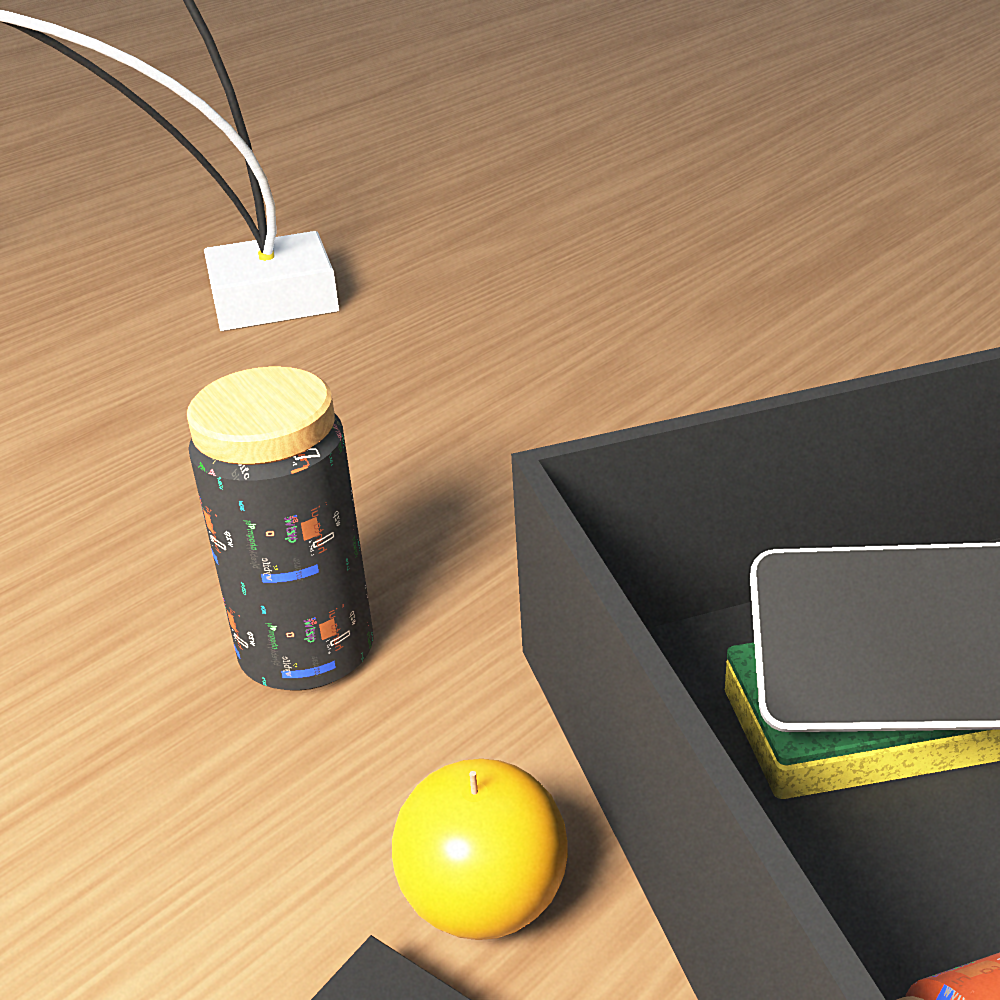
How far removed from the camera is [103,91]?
4.875 feet

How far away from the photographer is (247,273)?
3.081ft

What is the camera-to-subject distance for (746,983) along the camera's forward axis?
408mm

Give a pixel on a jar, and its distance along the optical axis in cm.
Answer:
(282, 525), 55.2 cm

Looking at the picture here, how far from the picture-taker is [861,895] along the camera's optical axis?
1.630 ft

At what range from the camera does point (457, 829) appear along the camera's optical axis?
46.2cm

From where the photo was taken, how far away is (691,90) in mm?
1367

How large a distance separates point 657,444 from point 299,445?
164 millimetres

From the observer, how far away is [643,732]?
45.8 cm

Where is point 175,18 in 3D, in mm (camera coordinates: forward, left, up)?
(1764, 462, 685)

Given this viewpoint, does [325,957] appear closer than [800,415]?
Yes

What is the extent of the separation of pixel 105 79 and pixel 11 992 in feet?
1.929

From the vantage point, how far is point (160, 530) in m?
0.735

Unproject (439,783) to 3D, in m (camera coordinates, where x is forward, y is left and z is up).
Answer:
(0.480, 0.023, -0.110)

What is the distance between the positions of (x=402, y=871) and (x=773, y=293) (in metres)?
0.613

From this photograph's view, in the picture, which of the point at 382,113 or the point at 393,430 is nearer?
the point at 393,430

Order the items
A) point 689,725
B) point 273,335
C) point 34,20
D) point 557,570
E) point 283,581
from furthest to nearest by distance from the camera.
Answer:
point 273,335 → point 34,20 → point 283,581 → point 557,570 → point 689,725

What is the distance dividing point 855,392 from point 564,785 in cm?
23.1
